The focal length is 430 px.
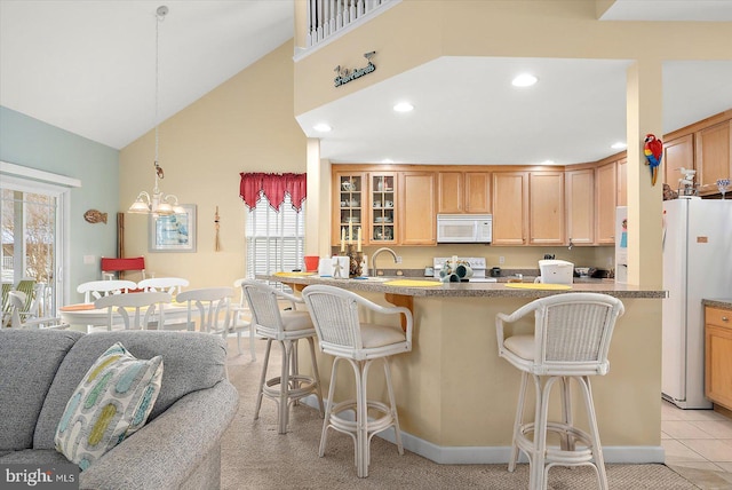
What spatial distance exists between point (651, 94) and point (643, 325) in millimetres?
1348

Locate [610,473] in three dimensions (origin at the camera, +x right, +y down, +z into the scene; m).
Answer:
(1.29, 1.21, 2.30)

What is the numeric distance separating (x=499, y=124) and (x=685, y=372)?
2425 millimetres

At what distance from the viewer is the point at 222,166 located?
6.18 meters

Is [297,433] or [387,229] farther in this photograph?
[387,229]

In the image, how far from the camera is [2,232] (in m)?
4.35

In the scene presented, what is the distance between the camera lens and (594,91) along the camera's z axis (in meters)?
3.00

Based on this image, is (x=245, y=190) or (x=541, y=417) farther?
(x=245, y=190)

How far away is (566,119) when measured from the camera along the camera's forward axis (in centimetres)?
365

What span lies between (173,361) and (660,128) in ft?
9.32

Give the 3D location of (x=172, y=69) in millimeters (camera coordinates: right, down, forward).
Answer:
(-2340, -2119, 5234)

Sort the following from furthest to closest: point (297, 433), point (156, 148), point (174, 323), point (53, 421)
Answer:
point (156, 148) → point (174, 323) → point (297, 433) → point (53, 421)

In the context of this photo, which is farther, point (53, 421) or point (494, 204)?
point (494, 204)

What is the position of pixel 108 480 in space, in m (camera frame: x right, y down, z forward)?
(-0.63, 0.57, 1.05)

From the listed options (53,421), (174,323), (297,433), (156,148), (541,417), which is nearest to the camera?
(53,421)

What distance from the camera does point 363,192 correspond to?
5734mm

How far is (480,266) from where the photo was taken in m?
5.94

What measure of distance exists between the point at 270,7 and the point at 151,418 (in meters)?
4.96

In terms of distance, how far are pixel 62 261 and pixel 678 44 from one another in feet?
20.4

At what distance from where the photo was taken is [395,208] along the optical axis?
5730 millimetres

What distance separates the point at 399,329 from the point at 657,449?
156 centimetres

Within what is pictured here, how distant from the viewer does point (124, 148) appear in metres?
6.18

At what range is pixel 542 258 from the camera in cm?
602
